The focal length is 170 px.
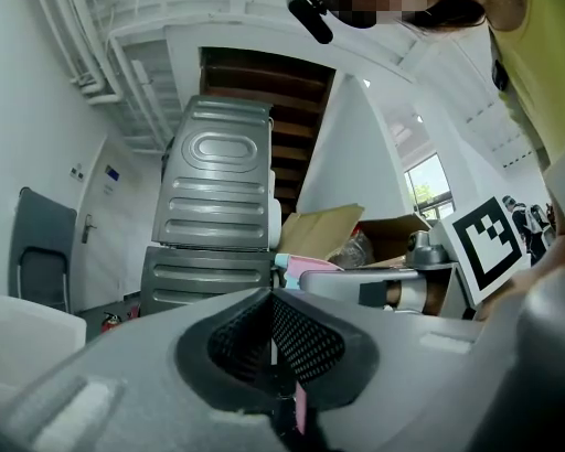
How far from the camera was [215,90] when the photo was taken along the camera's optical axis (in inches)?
45.91

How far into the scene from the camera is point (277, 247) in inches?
33.24

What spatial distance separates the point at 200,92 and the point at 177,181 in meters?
1.17

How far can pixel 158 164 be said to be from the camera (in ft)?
7.26

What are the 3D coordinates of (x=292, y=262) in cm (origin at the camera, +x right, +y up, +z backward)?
(1.2, -4.0, -18.1)

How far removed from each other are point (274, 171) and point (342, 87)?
1.17 m

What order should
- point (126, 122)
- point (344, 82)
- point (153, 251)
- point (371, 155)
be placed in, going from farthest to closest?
point (126, 122) → point (344, 82) → point (371, 155) → point (153, 251)

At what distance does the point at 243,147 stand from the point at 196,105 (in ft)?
1.21

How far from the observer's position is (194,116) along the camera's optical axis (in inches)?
25.86

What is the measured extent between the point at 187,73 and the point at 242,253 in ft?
5.25

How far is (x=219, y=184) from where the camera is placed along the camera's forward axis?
0.65 metres

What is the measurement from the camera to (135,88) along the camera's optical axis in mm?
883

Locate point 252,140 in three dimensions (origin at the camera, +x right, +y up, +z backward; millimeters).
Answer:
(-142, 412, -728)

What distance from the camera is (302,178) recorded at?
197.0cm

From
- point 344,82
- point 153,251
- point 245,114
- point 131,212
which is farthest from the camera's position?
point 131,212

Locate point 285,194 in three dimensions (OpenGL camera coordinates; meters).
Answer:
(0.038, 0.405, -2.115)

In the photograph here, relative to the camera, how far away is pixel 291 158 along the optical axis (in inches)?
68.80

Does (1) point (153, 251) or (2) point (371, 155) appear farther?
(2) point (371, 155)

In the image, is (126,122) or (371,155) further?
(126,122)

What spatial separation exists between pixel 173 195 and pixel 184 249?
223 millimetres

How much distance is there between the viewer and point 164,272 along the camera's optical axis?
529mm

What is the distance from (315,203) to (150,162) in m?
2.70
